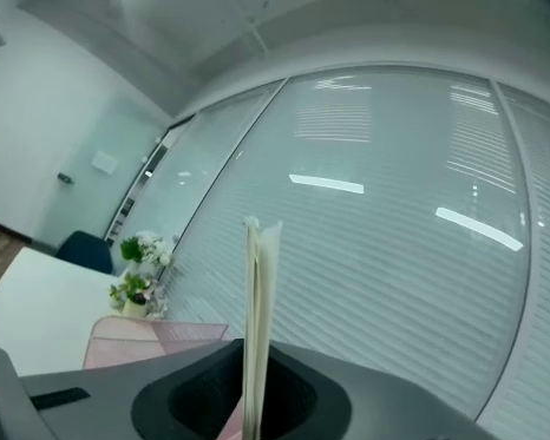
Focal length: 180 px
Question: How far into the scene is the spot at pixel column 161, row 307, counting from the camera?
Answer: As far as I can tell, the spot at pixel column 161, row 307 is 0.562 m from the camera.

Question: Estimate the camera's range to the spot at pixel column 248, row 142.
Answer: The spot at pixel column 248, row 142 is at a depth of 0.877 m.

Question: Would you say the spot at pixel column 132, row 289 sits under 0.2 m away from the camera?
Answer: nope

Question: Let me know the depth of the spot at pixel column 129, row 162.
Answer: The depth of the spot at pixel column 129, row 162 is 2.052 m.

